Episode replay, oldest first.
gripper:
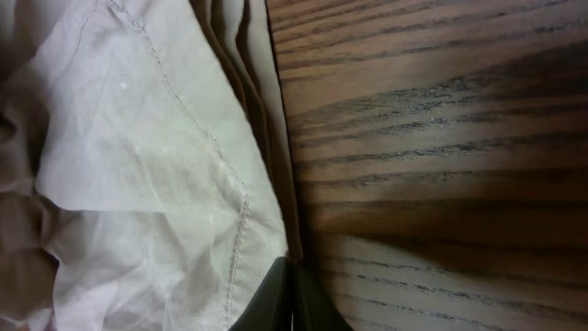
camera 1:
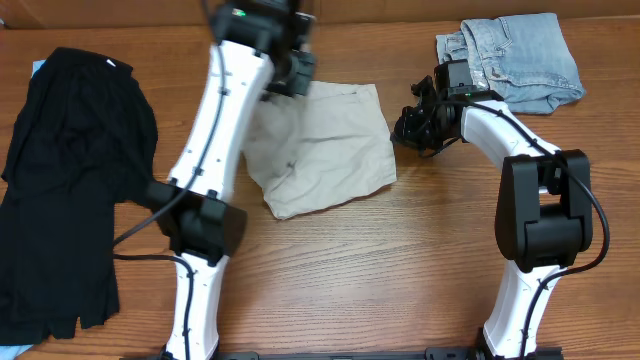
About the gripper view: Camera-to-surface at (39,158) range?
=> The camera depth at the surface at (39,158) is 218 millimetres.
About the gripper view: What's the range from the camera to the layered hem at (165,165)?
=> The camera is separated from the layered hem at (165,165) by 143 millimetres.
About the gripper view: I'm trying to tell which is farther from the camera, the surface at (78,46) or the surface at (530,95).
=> Of the two, the surface at (78,46) and the surface at (530,95), the farther is the surface at (78,46).
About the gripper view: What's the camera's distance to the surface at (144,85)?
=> The z-distance from the camera to the surface at (144,85) is 142 millimetres.
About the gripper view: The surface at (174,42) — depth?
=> The camera is separated from the surface at (174,42) by 129 millimetres.
